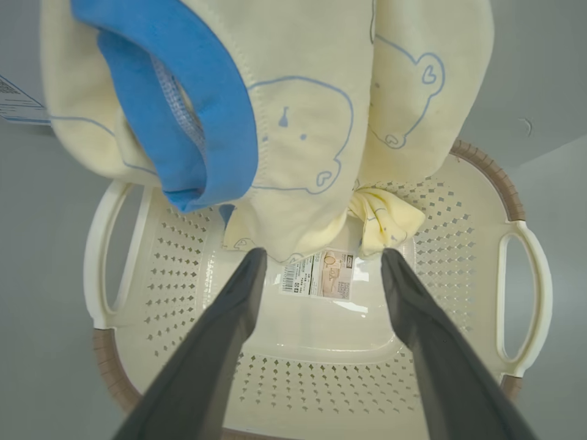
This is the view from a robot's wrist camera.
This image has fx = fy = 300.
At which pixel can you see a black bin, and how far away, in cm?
not in the image
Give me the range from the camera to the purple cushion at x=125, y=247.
not in view
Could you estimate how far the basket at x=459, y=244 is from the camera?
24.4 centimetres
